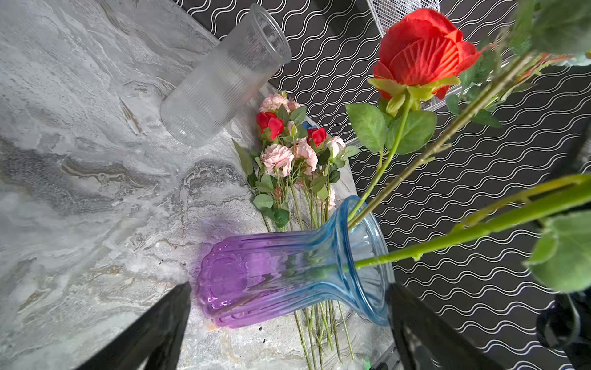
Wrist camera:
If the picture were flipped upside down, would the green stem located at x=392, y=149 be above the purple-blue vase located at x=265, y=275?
no
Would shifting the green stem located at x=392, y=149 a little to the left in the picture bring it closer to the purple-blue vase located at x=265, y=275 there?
yes
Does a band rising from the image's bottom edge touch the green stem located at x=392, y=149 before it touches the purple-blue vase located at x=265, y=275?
no
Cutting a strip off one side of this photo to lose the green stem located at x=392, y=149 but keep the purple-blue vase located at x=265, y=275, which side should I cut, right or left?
right
